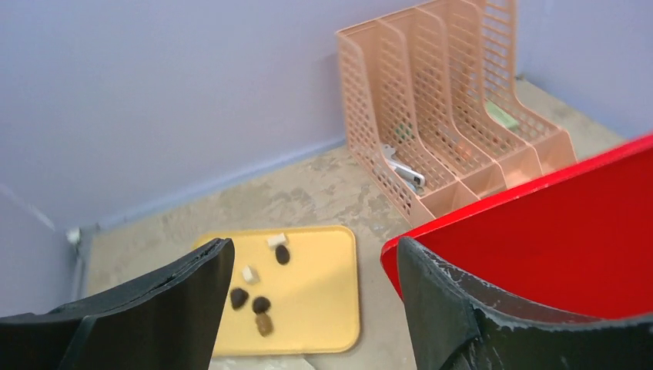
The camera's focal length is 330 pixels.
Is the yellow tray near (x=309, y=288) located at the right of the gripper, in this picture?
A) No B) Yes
A

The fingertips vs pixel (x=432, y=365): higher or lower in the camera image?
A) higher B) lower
A

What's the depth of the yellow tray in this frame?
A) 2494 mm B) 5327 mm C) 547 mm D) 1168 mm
C

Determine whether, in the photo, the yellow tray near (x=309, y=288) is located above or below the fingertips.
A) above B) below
B

